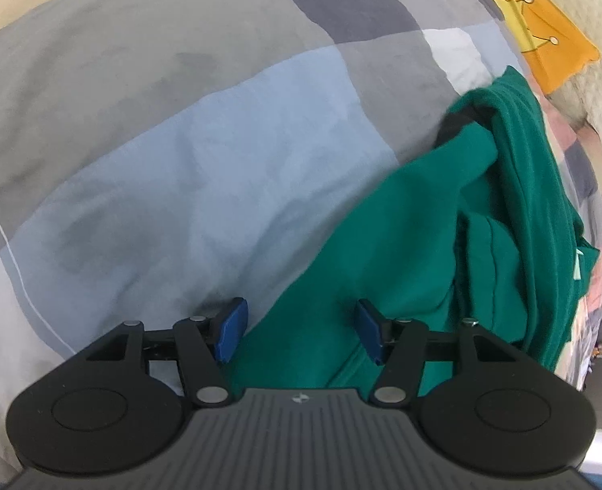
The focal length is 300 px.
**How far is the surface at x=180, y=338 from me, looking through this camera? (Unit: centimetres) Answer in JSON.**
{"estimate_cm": 8.9}

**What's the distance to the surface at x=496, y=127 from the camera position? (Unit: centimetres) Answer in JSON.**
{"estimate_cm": 26.2}

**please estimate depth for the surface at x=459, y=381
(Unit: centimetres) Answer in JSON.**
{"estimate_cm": 6.2}

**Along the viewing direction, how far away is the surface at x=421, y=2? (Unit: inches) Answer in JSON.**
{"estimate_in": 13.3}

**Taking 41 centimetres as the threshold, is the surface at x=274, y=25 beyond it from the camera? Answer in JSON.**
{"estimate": false}

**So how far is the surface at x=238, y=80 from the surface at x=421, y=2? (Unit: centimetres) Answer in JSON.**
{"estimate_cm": 38.7}

